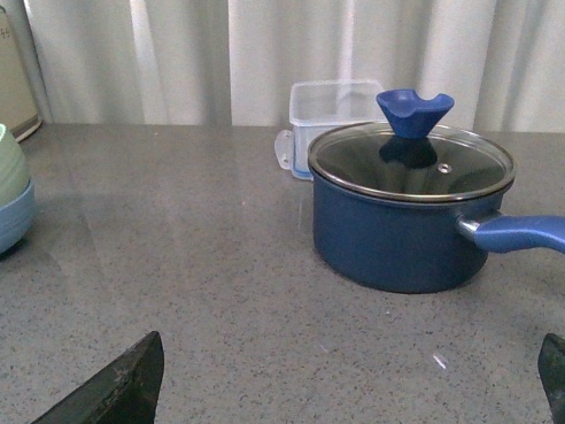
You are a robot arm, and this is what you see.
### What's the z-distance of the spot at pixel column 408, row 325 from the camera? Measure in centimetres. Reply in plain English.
That's 32.0 centimetres.

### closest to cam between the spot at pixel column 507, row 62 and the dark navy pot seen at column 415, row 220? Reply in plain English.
The dark navy pot seen at column 415, row 220 is closer to the camera.

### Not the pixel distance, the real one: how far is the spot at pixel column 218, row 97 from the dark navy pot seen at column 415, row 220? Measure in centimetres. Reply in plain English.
It's about 53.3 centimetres.

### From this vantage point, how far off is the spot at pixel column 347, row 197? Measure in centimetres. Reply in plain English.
The depth is 33.2 centimetres.

